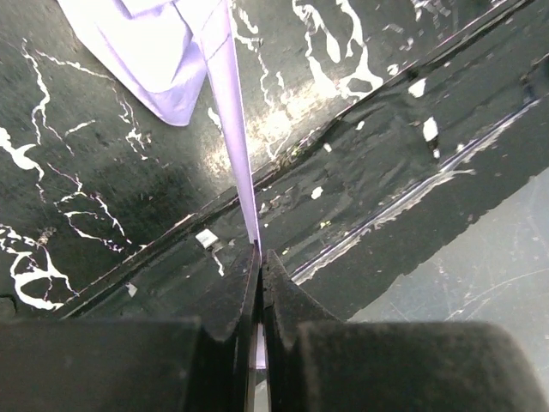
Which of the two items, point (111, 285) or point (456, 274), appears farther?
point (456, 274)

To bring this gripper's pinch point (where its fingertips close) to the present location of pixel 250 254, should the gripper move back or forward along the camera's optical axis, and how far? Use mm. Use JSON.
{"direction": "back", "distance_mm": 18}

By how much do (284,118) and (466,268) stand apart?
190 mm

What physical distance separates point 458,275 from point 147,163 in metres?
0.24

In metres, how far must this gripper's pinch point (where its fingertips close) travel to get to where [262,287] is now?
0.05

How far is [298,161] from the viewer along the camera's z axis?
23.0cm

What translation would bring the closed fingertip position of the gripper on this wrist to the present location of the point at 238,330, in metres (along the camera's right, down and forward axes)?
(-0.001, 0.004, -0.080)

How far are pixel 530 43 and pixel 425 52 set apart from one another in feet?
0.28

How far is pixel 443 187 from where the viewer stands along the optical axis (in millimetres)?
265

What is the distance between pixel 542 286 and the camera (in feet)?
1.07

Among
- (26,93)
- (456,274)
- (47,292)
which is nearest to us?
(26,93)

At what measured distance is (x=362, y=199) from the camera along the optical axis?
25.0cm

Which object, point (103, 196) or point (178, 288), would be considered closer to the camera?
point (103, 196)

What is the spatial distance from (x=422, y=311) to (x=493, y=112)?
0.15 meters

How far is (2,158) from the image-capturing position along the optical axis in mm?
180

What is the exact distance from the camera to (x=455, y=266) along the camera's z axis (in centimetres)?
28.8

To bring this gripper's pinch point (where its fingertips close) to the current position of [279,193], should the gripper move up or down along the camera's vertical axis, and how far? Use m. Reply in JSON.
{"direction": "up", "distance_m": 0.027}

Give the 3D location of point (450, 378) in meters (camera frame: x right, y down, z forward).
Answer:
(0.015, 0.014, 0.031)

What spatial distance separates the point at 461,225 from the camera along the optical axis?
27.9cm

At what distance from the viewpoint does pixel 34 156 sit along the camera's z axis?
0.604 feet

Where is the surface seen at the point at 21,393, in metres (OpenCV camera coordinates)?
(-0.021, 0.015, 0.029)

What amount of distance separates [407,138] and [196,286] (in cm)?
16.8

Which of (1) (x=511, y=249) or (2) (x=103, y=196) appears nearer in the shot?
(2) (x=103, y=196)

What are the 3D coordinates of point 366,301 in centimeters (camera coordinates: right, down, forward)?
(6.7, 7.0, 27.0)

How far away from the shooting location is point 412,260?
274mm

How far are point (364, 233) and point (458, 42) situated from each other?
0.14 m

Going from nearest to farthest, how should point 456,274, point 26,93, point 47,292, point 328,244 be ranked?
point 26,93 → point 47,292 → point 328,244 → point 456,274
